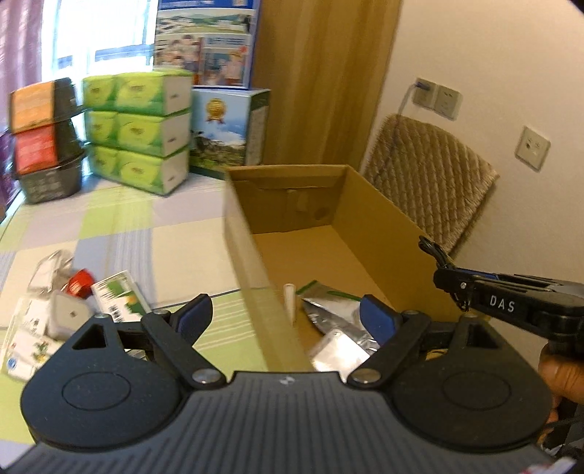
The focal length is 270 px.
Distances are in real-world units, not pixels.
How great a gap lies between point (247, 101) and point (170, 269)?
13.52 inches

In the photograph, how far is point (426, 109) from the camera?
27.90 inches

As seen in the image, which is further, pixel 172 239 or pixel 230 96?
pixel 230 96

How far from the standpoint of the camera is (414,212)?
2.469 ft

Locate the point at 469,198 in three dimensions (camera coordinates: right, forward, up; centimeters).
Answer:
(47.0, 58.6, 8.7)

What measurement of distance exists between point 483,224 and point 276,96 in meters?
0.682

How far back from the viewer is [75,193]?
47.2 cm

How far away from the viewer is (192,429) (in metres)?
0.041

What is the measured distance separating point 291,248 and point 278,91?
46.8cm

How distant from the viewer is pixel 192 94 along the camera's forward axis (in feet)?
1.625

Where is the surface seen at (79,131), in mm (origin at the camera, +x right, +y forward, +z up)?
(-462, 445, 224)

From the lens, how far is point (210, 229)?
0.463 meters

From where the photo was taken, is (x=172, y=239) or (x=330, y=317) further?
(x=172, y=239)

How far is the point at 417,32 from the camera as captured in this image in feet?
2.073

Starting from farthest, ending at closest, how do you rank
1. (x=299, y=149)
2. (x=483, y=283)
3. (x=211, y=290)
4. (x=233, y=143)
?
(x=299, y=149) → (x=233, y=143) → (x=211, y=290) → (x=483, y=283)

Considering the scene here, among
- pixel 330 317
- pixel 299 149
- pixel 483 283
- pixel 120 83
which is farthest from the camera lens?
pixel 299 149

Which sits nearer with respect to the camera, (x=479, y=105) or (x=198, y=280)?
(x=198, y=280)

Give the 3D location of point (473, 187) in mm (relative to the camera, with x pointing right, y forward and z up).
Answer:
(476, 575, 115)

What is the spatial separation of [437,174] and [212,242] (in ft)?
2.019

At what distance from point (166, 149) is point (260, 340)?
383 millimetres

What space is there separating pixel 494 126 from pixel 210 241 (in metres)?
0.745

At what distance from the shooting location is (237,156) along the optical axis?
56.0 centimetres

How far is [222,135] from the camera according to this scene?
21.15 inches
